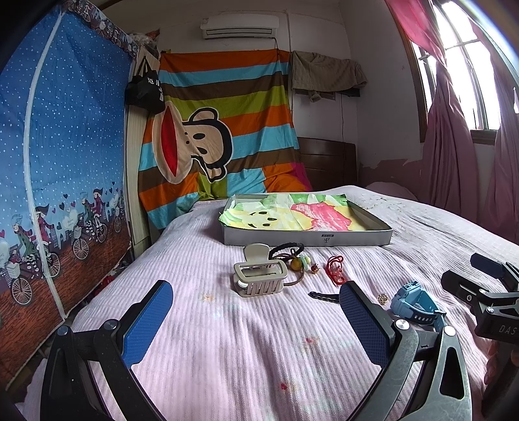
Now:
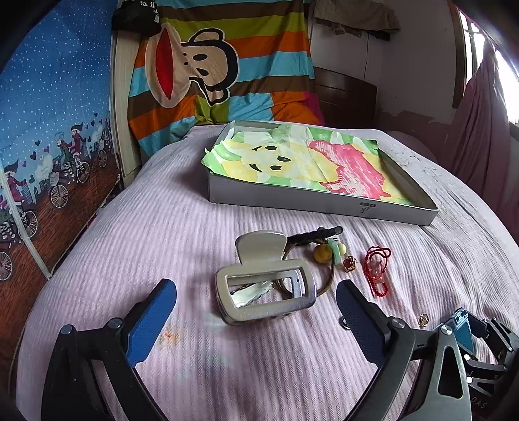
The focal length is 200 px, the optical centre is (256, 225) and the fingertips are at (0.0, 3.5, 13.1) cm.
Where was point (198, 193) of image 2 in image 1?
[216, 239]
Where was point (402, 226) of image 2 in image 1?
[361, 247]
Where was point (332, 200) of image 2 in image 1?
[303, 236]
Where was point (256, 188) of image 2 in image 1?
[254, 233]
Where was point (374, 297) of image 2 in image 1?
[335, 285]
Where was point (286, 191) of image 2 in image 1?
[272, 233]
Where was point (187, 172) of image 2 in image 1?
[207, 227]
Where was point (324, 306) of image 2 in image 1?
[298, 288]
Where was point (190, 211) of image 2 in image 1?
[214, 247]
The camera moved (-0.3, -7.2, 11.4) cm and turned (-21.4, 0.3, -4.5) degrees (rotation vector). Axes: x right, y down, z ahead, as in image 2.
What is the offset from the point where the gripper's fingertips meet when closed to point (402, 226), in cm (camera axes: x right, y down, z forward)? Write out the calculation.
In image 1: (361, 247)
Lens distortion: too large to triangulate
Estimated depth ≈ 21.8 cm
Right of the camera ≈ 19.7 cm
Down from the camera ≈ 0.1 cm
From the fingertips = (right, down, depth) - fingertips = (19.7, 0.1, 21.8) - (0.0, 3.5, 13.1) = (19.7, -3.4, 8.7) cm
If I closed now, would that point be between the fingertips? no
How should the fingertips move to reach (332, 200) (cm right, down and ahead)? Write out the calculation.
In image 1: (303, 236)
Lens distortion: small
Corrected for the turn = (303, 236) rotated by (21.4, -0.3, 4.5) degrees = (306, 163)
Disparity in y = 163 - 200 = -37 px
Pixels from centre = 163 - 225 = -62 px
Depth = (focal length · move down - pixels from centre · move ahead) / disparity = (200 · (-7.2) - (-62) · 11.4) / (-37) = (-1440 - (-706.8)) / (-37) = -733.2 / (-37) = 19.8 cm
Right of the camera ≈ 8.0 cm
Down from the camera ≈ -2.6 cm
From the fingertips = (right, down, depth) - fingertips = (8.0, -2.6, 19.8) - (0.0, 3.5, 13.1) = (8.0, -6.1, 6.7) cm
If I closed now, would that point be between the fingertips? no
